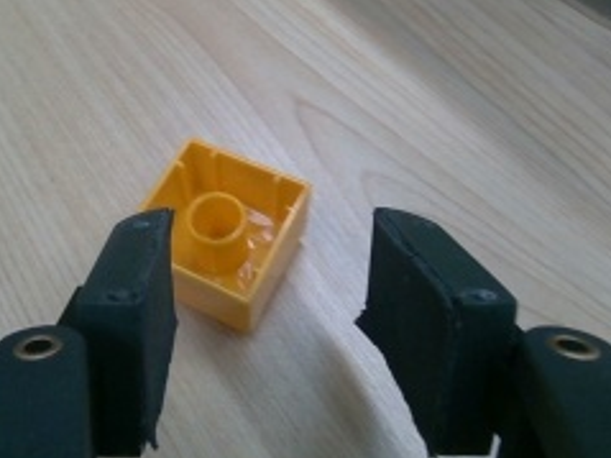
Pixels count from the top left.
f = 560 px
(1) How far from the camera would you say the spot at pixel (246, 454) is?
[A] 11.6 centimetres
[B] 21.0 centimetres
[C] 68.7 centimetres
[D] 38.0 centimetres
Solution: [A]
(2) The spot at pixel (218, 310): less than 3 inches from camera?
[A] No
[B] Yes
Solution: [A]
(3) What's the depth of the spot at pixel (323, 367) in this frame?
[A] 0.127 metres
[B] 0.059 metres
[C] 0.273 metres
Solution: [A]
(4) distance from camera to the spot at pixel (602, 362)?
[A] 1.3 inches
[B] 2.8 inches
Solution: [B]
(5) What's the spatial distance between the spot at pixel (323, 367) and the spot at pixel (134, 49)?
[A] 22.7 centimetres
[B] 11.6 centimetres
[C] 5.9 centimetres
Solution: [B]
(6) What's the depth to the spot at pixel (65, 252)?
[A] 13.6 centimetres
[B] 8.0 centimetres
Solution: [A]
